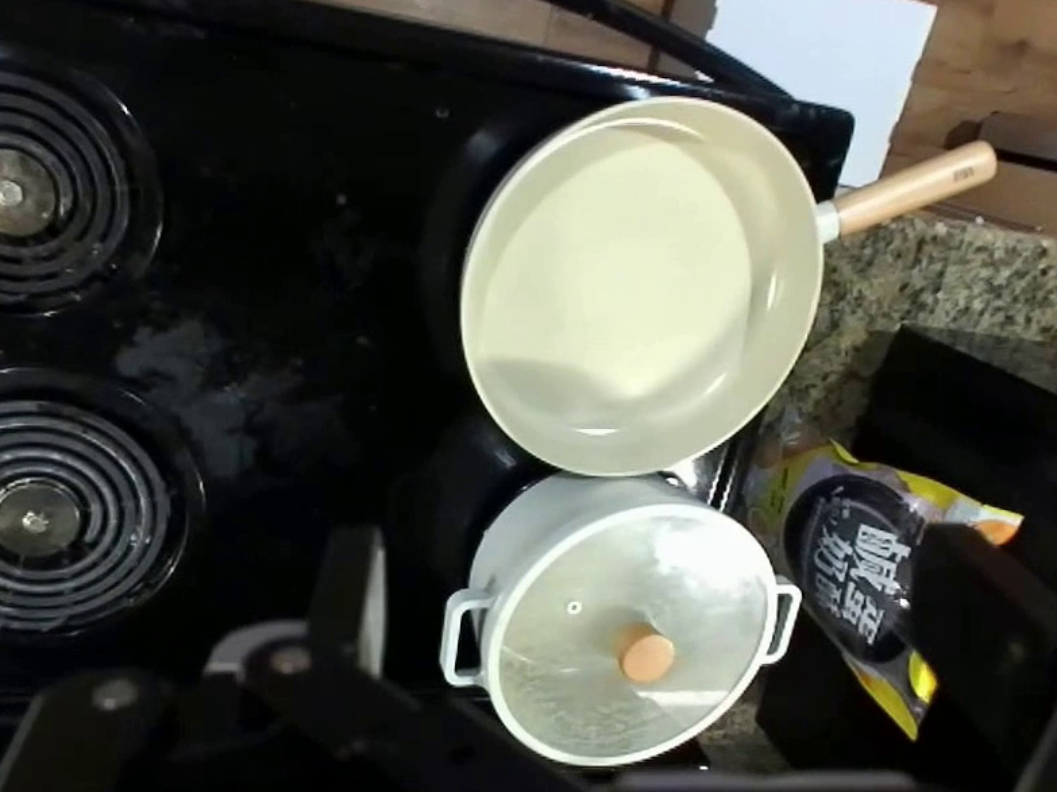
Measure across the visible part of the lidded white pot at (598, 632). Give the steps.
Physical size ≈ 26.3 cm
Edge pixels: (495, 519), (723, 713)
Apparent size = sqrt((723 - 495)^2 + (713 - 519)^2) = 299 px
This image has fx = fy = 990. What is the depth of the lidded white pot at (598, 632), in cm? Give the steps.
Distance from the camera = focal length * physical size / apparent size = 990 * 26.3 / 299 = 87.1 cm
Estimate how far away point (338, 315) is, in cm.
75.2
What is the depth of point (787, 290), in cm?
78.9
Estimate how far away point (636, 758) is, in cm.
85.4
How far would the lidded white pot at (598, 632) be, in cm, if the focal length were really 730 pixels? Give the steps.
Distance from the camera = focal length * physical size / apparent size = 730 * 26.3 / 299 = 64.2 cm
